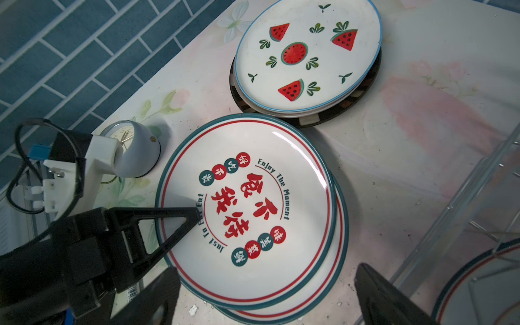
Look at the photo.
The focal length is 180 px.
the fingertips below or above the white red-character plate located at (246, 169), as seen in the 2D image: Below
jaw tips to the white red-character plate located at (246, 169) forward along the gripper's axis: 5.7 in
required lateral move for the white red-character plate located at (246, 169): Left
